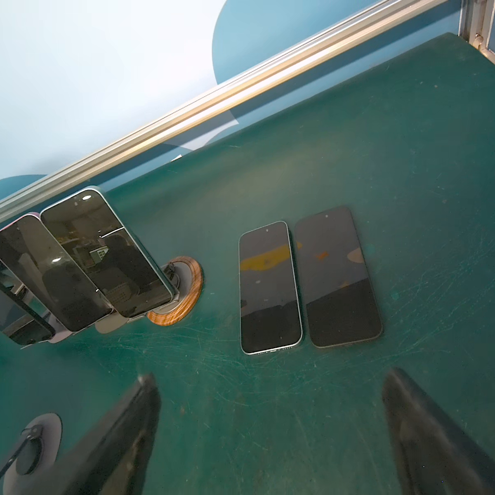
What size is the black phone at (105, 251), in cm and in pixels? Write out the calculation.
True size ≈ 14.3 cm
Endpoints: (65, 199), (151, 309)
Size in the image = √((151 − 65)² + (309 − 199)²) = 140 px
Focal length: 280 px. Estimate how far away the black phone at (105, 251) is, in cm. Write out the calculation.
Depth = focal length × true size / size in the image = 280 × 14.3 / 140 = 28.6 cm
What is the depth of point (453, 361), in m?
0.227
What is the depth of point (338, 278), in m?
0.300
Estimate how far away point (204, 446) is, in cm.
26.9
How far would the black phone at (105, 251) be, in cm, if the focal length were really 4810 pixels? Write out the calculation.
Depth = focal length × true size / size in the image = 4810 × 14.3 / 140 = 491.3 cm
